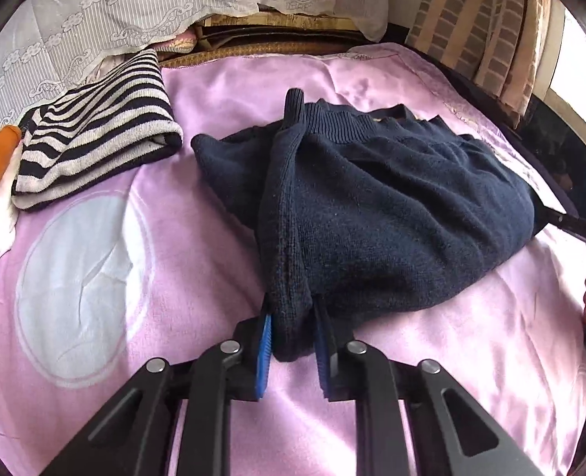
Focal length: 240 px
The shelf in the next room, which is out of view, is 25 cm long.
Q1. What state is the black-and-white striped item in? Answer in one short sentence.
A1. It is folded up.

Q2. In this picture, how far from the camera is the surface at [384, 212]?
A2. 0.137 metres

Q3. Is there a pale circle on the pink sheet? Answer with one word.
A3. Yes

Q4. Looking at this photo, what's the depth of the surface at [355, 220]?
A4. 0.131 metres

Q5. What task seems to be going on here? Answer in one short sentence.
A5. Robot grippers seem to be handling or folding a garment on a bed.

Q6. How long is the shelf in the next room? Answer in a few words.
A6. 25 cm

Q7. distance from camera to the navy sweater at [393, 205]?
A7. 0.138 metres

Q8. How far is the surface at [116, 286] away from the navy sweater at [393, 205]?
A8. 0.175 metres

